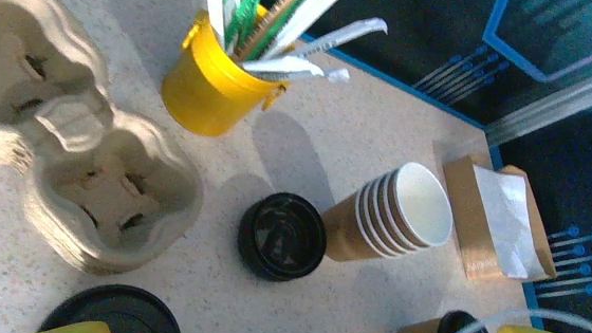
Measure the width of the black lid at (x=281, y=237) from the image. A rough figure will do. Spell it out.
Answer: Four inches
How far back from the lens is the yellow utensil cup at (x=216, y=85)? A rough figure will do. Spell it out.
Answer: Fifteen inches
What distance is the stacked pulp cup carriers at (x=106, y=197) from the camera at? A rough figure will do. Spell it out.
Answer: Twelve inches
